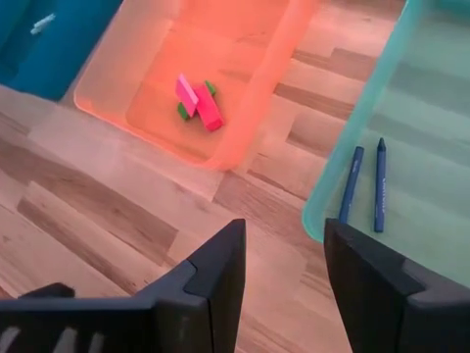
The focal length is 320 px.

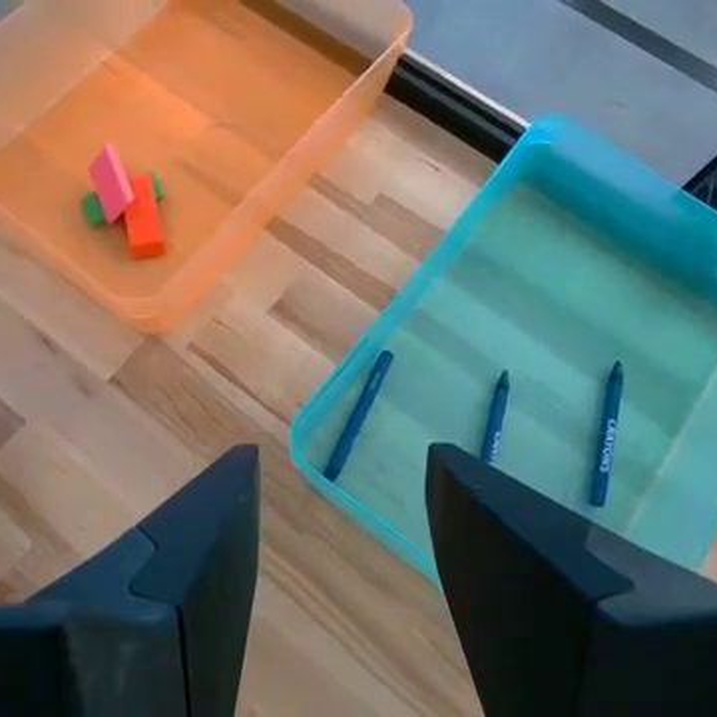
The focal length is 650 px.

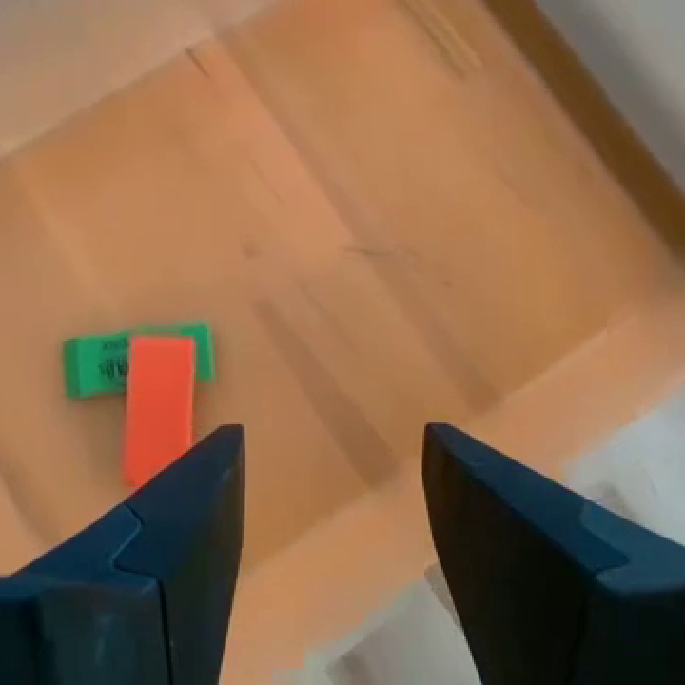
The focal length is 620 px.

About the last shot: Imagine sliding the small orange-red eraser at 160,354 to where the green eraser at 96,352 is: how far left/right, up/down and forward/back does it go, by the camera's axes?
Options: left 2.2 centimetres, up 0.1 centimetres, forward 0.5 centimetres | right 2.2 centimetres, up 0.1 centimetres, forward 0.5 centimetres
left 2.2 centimetres, up 0.1 centimetres, forward 0.5 centimetres
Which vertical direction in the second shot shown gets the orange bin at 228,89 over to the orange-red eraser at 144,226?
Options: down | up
down
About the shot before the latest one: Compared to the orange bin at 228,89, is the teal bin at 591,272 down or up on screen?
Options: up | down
down
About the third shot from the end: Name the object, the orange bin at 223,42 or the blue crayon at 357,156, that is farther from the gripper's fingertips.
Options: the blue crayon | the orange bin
the orange bin
